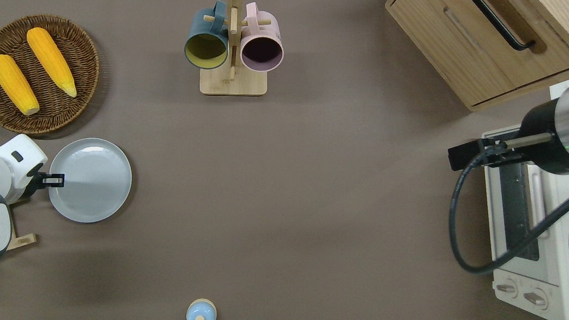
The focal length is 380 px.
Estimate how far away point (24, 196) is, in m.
0.685
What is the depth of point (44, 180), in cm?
73.3
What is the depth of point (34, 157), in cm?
64.1
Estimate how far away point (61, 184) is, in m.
0.750
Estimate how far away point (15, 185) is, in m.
0.624
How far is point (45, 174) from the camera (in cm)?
77.2
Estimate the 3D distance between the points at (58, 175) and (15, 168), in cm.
12.8
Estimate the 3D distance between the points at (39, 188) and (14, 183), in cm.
13.7
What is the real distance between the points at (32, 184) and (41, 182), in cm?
2.9
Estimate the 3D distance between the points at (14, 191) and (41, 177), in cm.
9.6
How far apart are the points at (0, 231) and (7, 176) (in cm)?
9.5
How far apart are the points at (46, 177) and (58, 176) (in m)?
0.023
